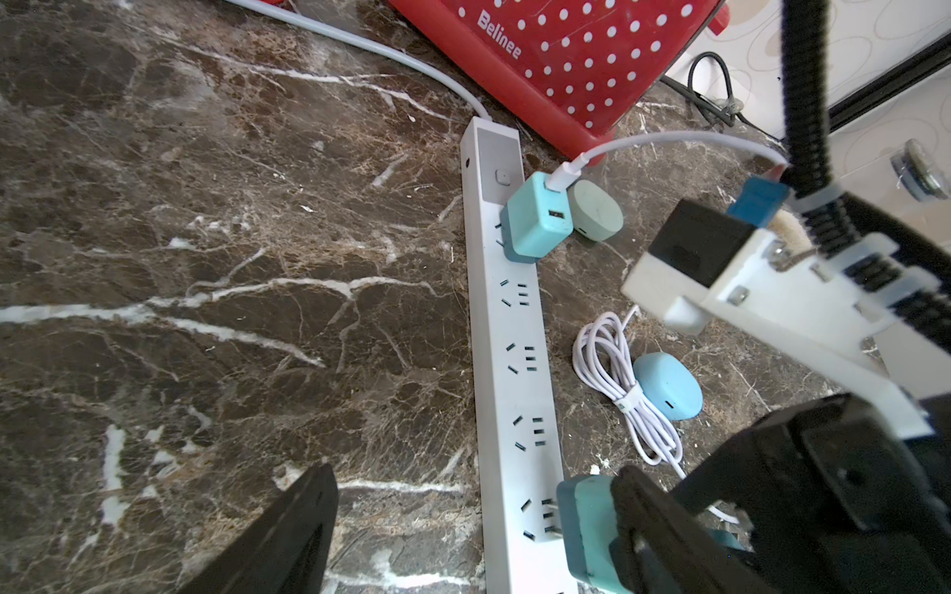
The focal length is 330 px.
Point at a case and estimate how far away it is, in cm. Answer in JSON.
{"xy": [668, 386], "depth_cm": 26.9}
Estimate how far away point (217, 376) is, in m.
0.173
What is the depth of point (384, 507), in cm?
18.5
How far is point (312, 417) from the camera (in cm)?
18.5
